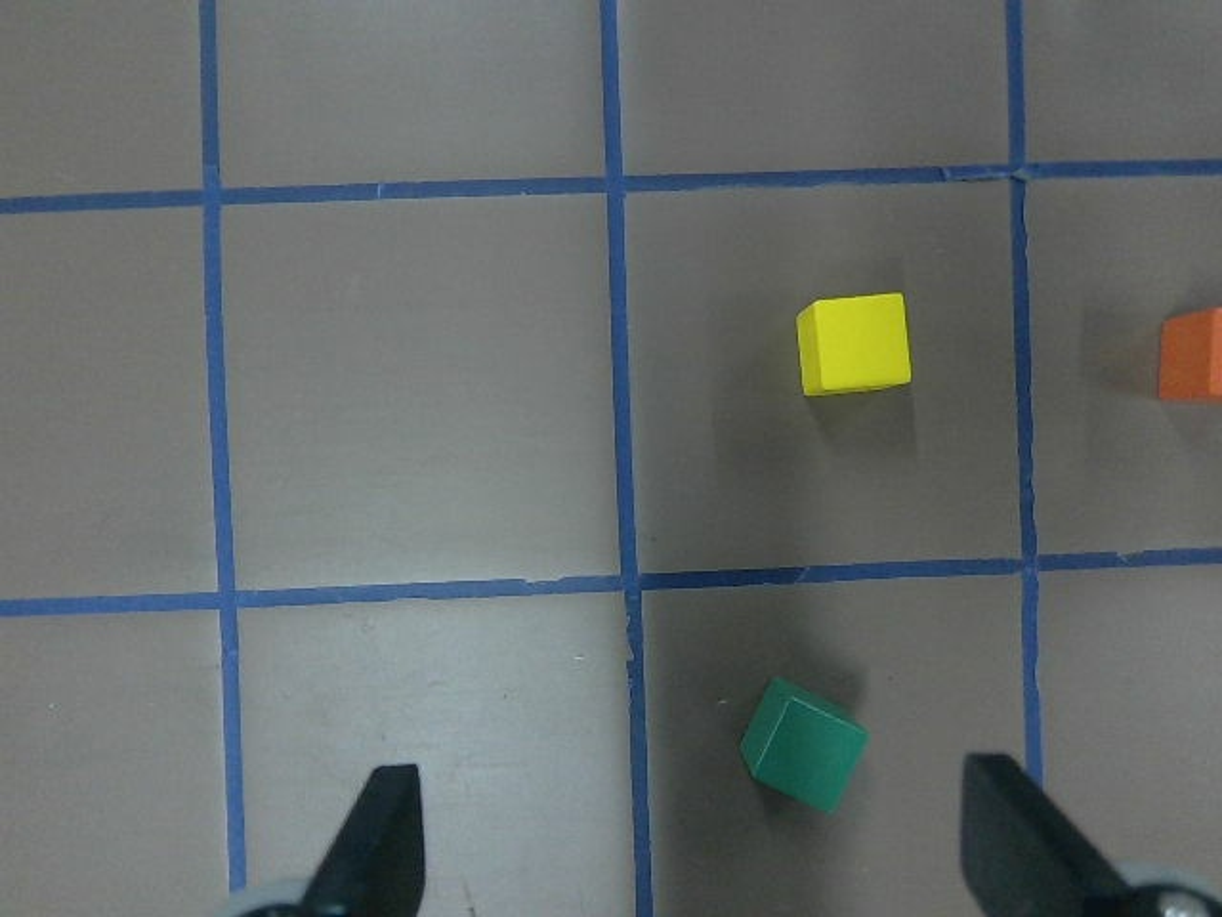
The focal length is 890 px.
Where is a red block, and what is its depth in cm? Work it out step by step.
Position in the image: (1190, 367)
Edges: (1190, 314), (1190, 400)
Size in the image = 400 − 314 = 86 px
Actual size ≈ 5.0 cm
Depth = focal length × actual size ÷ size in the image = 890 × 5.0 ÷ 86 = 51.7 cm
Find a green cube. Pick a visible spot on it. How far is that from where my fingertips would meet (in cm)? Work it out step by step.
Where the fingertips would meet: pixel (684, 779), depth ≈ 16.0 cm
Green cube: pixel (804, 746), depth ≈ 48.0 cm
Forward = object depth − fingertip depth = 48.0 − 16.0 = 32.0 cm
Right of the fingertips ≈ 9.0 cm
Down from the fingertips ≈ 9.7 cm
Distance = √(forward² + right² + down²) = √(32.0² + 9.0² + 9.7²) = 34.6 cm
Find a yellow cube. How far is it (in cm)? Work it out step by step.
Position in the image: (854, 335)
Edges: (801, 349), (907, 339)
Size in the image = √((907 − 801)² + (349 − 339)²) = 106 px
Actual size ≈ 5.8 cm
Depth = focal length × actual size ÷ size in the image = 890 × 5.8 ÷ 106 = 48.7 cm
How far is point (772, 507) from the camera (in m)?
0.532
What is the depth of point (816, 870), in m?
0.532
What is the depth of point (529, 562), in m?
0.528
